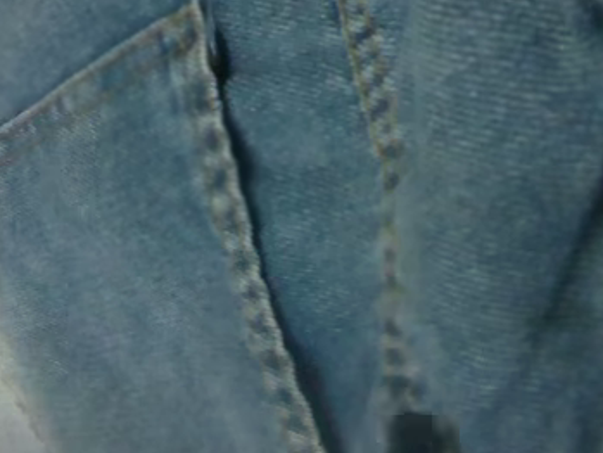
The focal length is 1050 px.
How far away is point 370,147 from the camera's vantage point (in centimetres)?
16.4

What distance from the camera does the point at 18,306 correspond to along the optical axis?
10.90 inches

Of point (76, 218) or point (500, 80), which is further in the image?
point (76, 218)

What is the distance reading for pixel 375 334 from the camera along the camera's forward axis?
0.175 metres

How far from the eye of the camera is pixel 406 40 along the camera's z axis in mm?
154

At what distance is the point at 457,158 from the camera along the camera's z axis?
147 millimetres

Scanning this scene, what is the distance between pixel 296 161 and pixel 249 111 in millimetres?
13

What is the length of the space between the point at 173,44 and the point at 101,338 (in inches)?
3.34

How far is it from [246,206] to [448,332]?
0.171 feet

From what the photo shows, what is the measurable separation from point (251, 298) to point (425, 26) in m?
0.072

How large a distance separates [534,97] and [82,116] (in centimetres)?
11.9

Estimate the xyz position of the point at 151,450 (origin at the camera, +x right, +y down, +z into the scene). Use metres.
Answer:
(-0.035, 0.052, 0.247)

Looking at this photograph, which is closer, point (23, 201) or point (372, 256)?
point (372, 256)

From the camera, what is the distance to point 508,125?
0.138m

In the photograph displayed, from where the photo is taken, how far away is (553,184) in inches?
5.38

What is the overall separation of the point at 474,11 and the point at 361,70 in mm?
26

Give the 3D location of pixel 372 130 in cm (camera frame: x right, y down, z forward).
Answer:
(1.1, -1.5, 16.3)

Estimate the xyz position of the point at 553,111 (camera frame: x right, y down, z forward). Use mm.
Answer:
(32, -15, 133)

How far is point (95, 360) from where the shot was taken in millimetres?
254

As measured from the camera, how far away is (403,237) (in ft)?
0.531

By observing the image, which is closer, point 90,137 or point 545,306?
point 545,306
